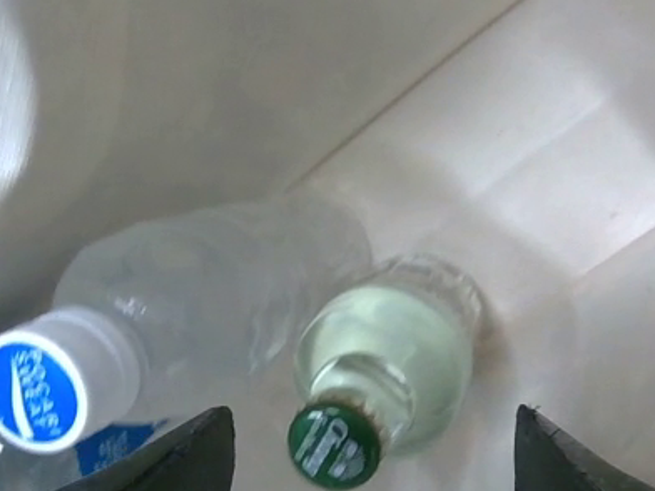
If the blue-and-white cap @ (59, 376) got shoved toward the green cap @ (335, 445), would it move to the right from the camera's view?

yes

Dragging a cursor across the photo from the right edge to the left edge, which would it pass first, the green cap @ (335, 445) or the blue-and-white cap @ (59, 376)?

the green cap

